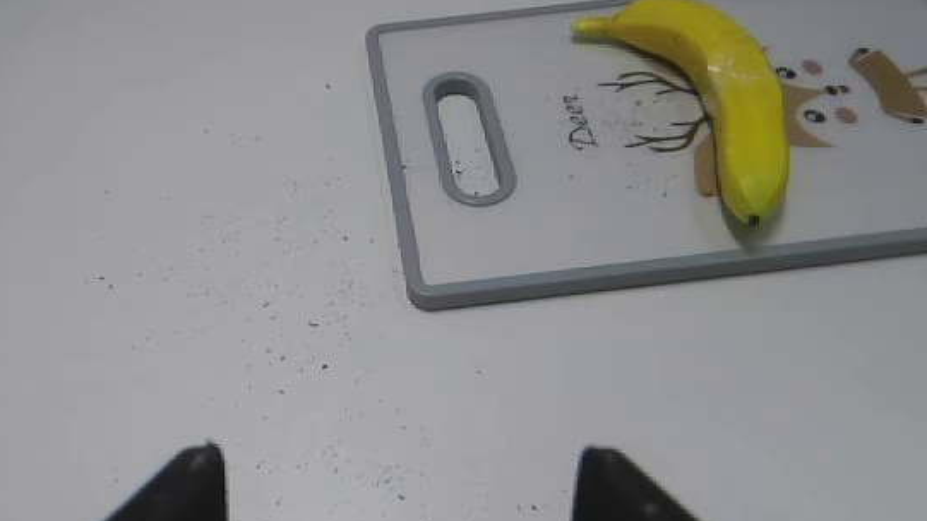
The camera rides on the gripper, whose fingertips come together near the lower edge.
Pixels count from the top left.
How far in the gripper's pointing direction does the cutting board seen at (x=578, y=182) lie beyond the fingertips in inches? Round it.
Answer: 13 inches
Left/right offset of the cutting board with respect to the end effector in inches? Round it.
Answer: Right: 4 inches
